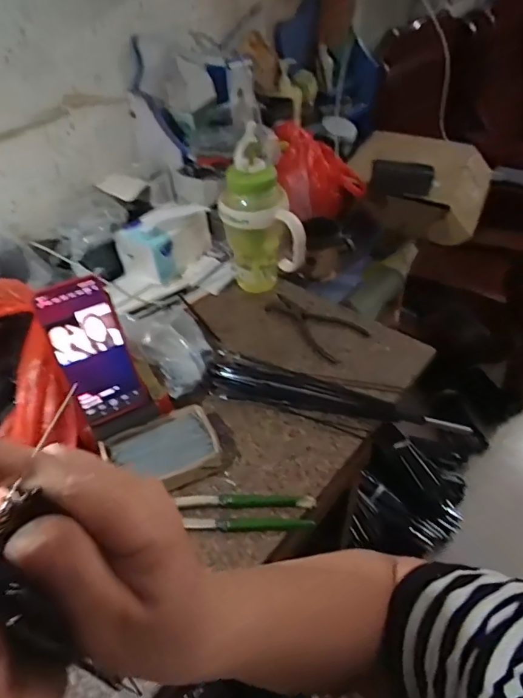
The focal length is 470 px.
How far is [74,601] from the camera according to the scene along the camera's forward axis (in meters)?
0.155

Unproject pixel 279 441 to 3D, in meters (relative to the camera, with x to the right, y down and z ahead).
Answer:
(0.023, 0.120, 0.607)

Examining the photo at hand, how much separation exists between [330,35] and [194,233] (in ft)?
2.589

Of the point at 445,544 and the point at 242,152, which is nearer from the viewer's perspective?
the point at 242,152

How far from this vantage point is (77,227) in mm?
763

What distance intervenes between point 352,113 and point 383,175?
48.5 centimetres

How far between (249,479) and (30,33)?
714 mm

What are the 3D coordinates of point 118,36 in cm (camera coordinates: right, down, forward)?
(-25.7, -56.0, 83.5)

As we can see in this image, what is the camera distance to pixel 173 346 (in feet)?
2.162

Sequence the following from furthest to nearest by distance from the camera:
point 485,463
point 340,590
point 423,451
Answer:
point 485,463
point 423,451
point 340,590

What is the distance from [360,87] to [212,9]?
1.910 ft

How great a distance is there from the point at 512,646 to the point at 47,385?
1.620 feet

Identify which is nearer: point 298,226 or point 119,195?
point 298,226

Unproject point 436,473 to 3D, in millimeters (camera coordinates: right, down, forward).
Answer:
(466, 331, 1242)

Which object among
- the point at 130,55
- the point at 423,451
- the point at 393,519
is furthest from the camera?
the point at 423,451

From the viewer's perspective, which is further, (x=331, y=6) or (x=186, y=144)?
(x=331, y=6)

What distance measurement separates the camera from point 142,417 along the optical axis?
1.921 feet

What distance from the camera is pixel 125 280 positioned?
0.843 metres

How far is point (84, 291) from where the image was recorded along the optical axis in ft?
1.731

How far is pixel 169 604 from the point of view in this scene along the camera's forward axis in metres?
0.171

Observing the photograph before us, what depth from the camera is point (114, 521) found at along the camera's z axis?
6.33 inches

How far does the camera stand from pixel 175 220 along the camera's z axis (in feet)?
2.631

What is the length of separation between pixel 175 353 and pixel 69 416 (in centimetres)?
16.7
